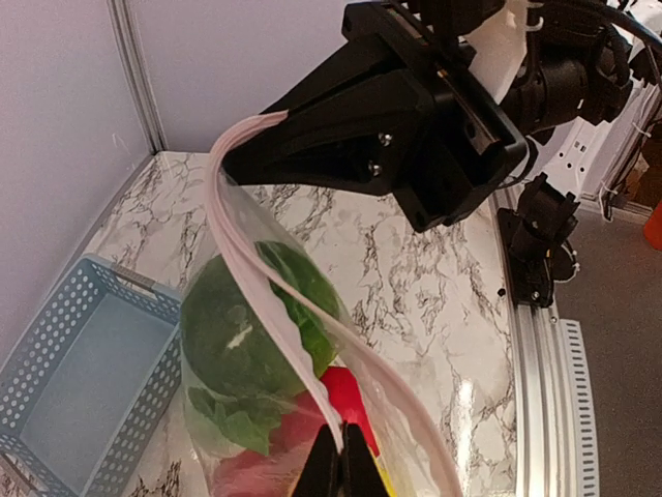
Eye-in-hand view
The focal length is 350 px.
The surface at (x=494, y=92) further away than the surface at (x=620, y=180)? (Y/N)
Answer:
N
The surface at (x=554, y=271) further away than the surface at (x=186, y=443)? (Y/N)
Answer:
Y
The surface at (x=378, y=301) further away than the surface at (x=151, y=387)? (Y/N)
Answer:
Y
